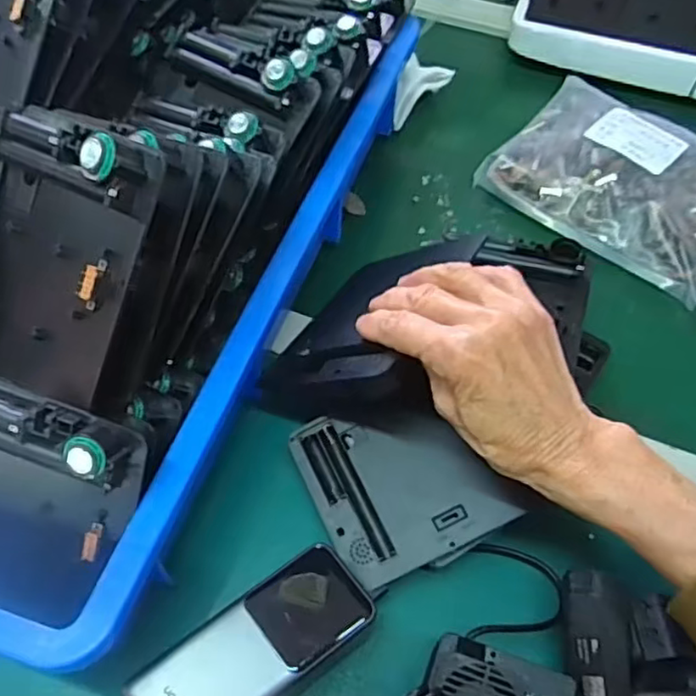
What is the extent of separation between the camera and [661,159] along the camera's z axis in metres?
0.548

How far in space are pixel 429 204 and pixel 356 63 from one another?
0.126 m

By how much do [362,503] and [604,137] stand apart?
37.4 cm

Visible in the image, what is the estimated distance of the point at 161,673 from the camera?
29.8cm

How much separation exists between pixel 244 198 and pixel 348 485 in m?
0.175

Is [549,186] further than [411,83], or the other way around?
[411,83]

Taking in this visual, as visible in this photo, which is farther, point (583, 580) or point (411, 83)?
point (411, 83)

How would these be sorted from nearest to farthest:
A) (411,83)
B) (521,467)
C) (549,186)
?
(521,467), (549,186), (411,83)

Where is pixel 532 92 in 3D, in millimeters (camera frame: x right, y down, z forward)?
(184, -245, 693)

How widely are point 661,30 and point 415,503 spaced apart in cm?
51.5

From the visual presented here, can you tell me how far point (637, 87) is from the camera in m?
0.649

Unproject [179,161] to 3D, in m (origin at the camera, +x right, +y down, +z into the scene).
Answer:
(-0.081, -0.085, 0.326)

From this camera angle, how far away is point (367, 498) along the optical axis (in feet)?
1.242

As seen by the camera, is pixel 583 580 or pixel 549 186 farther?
pixel 549 186

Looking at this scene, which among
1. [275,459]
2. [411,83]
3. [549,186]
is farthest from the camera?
[411,83]

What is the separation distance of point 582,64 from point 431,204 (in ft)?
0.736

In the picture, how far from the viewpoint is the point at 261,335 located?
38.3 cm

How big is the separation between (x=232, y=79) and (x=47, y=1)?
0.110 metres

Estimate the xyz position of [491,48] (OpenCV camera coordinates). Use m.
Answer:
(0.143, -0.288, 0.703)

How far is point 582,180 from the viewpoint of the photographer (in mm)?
546

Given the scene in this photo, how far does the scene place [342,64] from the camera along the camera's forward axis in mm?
480

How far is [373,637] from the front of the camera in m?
0.352

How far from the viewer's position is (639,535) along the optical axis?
27.3 cm
